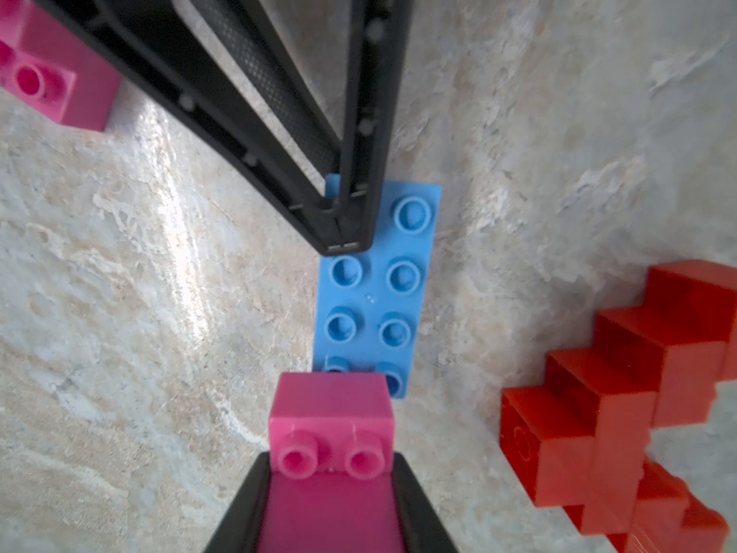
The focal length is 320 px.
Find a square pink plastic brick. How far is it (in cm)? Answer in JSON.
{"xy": [330, 418], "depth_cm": 8.0}
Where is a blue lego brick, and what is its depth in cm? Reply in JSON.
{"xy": [372, 285], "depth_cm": 9.4}
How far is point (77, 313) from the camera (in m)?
0.142
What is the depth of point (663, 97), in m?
0.114
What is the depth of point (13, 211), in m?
0.129
